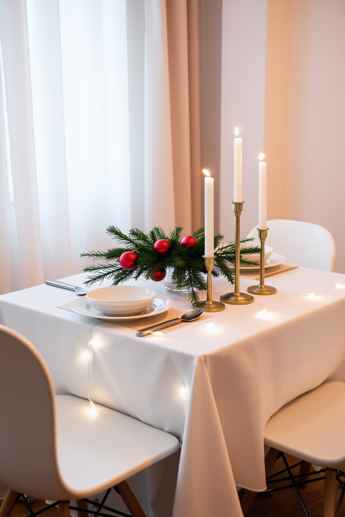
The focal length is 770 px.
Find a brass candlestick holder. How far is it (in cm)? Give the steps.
Location: (237, 294)
Opposite edges: (237, 202), (237, 304)
Size in the image = 304 - 202 = 102 px
Physical size ≈ 27.8 cm
Depth = focal length * physical size / size in the image = 770 * 27.8 / 102 = 209.9 cm
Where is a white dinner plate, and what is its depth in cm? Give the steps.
Location: (150, 311)
Opposite edges: (73, 311), (171, 306)
Size in the image = sqrt((171 - 73)^2 + (311 - 306)^2) = 98 px
Physical size ≈ 25.6 cm
Depth = focal length * physical size / size in the image = 770 * 25.6 / 98 = 201.1 cm
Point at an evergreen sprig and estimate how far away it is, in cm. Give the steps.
Location: (175, 259)
Opposite edges: (82, 256), (257, 262)
Size in the image = sqrt((257 - 82)^2 + (262 - 256)^2) = 175 px
Physical size ≈ 49.6 cm
Depth = focal length * physical size / size in the image = 770 * 49.6 / 175 = 218.2 cm
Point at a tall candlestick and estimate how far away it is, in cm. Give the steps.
Location: (209, 215)
Opposite edges: (207, 170), (209, 256)
Size in the image = sqrt((209 - 207)^2 + (256 - 170)^2) = 86 px
Physical size ≈ 21.9 cm
Depth = focal length * physical size / size in the image = 770 * 21.9 / 86 = 196.1 cm
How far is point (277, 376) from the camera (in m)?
1.93
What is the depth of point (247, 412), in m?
1.83
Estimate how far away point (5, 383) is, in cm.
161.9
